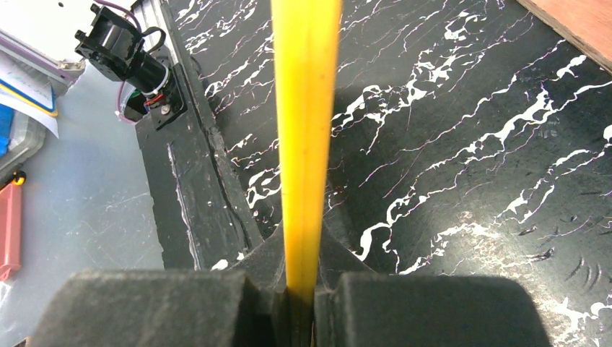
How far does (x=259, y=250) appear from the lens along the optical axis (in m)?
0.096

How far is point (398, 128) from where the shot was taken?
348 millimetres

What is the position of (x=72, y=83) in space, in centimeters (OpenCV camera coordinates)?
(-57.4, -22.8, 75.9)

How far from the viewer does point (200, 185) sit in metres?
0.450

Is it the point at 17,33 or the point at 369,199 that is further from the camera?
the point at 17,33

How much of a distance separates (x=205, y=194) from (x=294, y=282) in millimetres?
386

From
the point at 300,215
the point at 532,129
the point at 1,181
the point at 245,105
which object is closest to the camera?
the point at 300,215

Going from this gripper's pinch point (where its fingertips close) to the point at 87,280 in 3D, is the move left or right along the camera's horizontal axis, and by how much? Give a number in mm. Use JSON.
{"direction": "left", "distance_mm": 16}

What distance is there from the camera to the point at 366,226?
0.325 m

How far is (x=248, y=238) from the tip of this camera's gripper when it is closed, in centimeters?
25.1

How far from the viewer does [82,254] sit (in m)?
0.514

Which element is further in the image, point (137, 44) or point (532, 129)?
point (137, 44)

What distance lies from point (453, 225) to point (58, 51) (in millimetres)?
925

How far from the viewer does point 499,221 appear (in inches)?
10.86

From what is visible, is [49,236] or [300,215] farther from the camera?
[49,236]

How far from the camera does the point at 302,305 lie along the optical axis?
8.2cm

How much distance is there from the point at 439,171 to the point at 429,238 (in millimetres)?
67

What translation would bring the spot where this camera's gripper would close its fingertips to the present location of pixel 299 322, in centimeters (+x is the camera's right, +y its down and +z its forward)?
(0.6, 2.2, -6.4)

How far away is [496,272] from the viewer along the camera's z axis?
0.264 metres

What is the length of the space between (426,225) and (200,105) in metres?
0.394

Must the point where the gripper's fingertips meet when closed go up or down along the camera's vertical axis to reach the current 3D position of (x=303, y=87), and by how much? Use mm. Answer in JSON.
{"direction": "up", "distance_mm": 32}

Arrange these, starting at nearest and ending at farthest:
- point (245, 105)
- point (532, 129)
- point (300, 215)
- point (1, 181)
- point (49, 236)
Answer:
point (300, 215)
point (532, 129)
point (245, 105)
point (49, 236)
point (1, 181)

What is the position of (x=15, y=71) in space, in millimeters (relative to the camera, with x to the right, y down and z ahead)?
(-655, -237, 698)

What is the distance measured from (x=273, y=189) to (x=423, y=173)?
0.581 ft

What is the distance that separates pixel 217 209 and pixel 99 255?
0.239 metres

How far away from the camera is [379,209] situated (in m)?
0.326

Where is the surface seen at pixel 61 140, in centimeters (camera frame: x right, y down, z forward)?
(-53.8, -7.9, 68.0)
